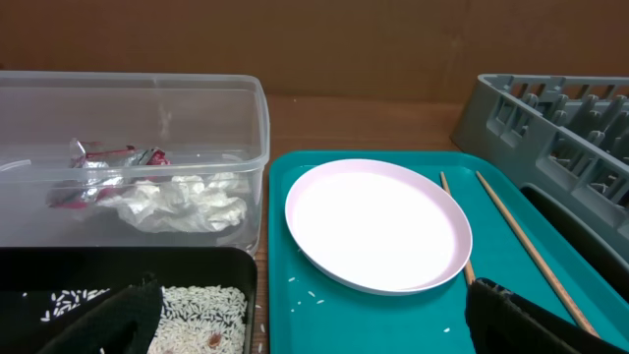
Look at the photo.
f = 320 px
Q: Depth of pixel (547, 176) minus depth of pixel (118, 155) in centimetres? Digits only.
A: 5.5
Q: Depth of pixel (231, 24) minus depth of pixel (260, 127) in centimetres? Digits only.
A: 25.0
Q: Please tell me the depth of pixel (295, 52) as seen from the camera. Use centimetres. Digits only.
A: 56.1
Q: How far from the camera would you say pixel (51, 52) is in centimetres? Digits only.
A: 53.4
